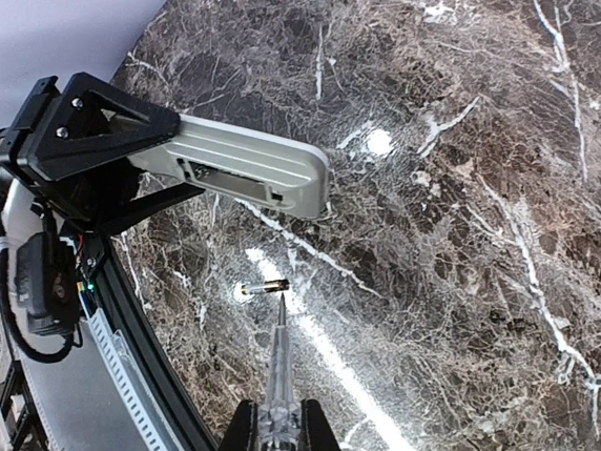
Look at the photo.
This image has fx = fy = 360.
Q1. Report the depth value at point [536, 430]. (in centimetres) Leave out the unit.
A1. 20.4

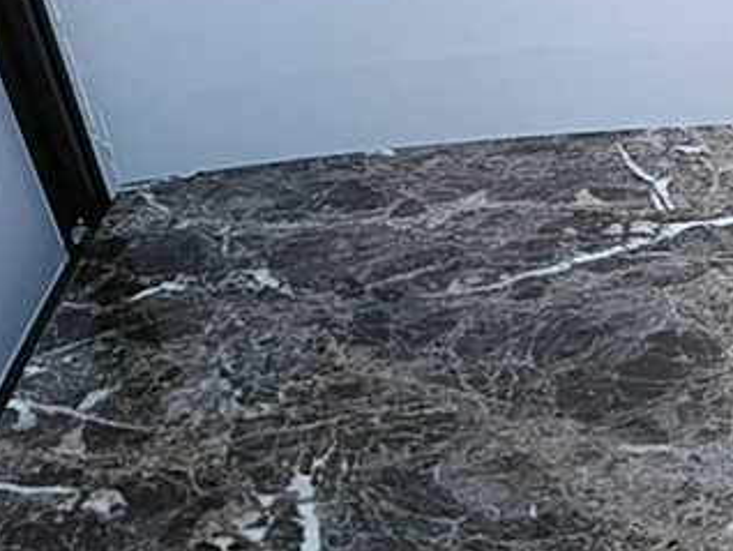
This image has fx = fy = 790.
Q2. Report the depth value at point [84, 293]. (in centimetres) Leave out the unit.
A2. 35.9

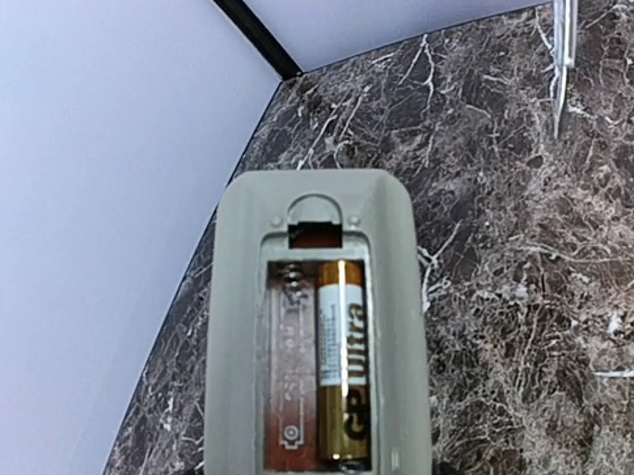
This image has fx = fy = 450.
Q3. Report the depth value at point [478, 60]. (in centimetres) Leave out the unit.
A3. 51.6

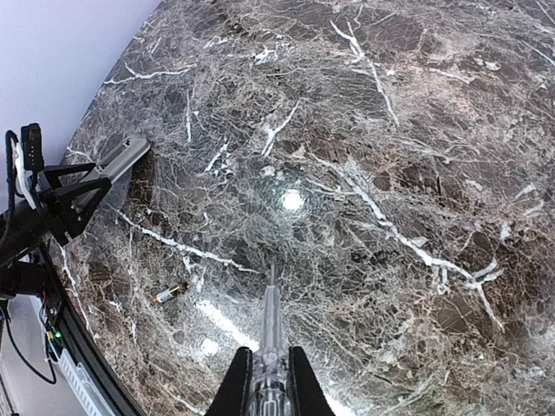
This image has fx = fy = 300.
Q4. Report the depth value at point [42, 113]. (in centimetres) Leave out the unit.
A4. 47.9

